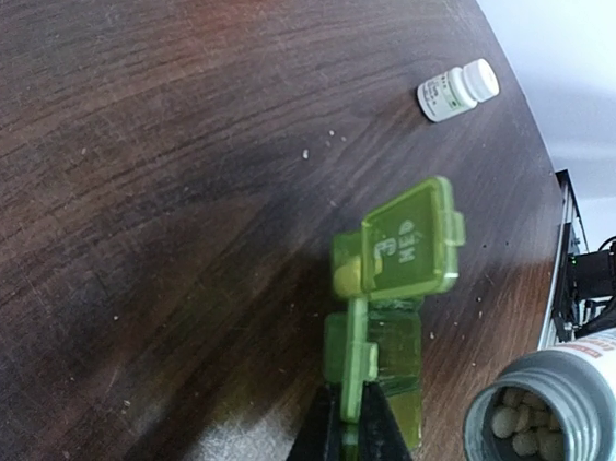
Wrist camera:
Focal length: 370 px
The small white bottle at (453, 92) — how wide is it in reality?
Measured across, the small white bottle at (453, 92) comes to 1.1 inches.

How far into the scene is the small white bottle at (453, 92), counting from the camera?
The camera is separated from the small white bottle at (453, 92) by 8.7 inches.

